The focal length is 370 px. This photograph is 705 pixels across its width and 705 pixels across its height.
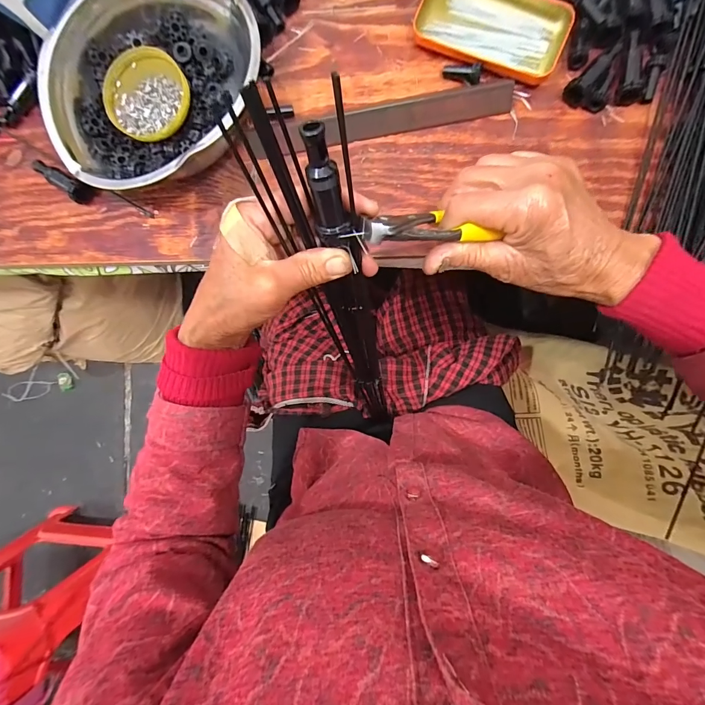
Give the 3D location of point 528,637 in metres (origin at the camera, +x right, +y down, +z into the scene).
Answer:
(0.075, 0.122, 0.159)

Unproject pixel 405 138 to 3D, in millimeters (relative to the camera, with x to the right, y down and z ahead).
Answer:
(56, -223, 387)

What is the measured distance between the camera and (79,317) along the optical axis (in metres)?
0.873

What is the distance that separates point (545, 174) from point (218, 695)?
0.313 meters

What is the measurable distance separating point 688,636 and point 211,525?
0.963ft

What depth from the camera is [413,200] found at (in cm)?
38.3

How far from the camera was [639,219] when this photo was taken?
1.207 feet

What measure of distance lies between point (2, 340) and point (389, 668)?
1034 millimetres

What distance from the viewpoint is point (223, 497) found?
0.311m

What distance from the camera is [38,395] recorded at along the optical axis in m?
1.313

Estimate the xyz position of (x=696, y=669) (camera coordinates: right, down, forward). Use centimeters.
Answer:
(13.3, 12.2, 14.3)

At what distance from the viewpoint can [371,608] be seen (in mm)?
177

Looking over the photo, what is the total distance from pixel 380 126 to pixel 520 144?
0.144m

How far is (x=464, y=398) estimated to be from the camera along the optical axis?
62.1cm

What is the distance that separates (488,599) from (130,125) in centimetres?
49.7

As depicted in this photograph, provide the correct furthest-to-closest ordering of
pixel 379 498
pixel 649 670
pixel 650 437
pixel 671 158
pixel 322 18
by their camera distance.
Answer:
pixel 650 437
pixel 322 18
pixel 671 158
pixel 379 498
pixel 649 670

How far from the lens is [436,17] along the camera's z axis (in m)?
0.392

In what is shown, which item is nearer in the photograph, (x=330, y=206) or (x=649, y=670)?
(x=649, y=670)

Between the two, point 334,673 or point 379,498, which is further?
point 379,498

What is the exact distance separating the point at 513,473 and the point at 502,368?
0.176 metres

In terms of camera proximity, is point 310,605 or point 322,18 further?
point 322,18

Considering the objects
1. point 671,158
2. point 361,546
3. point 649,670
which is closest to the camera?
point 649,670

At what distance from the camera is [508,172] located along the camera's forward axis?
235mm
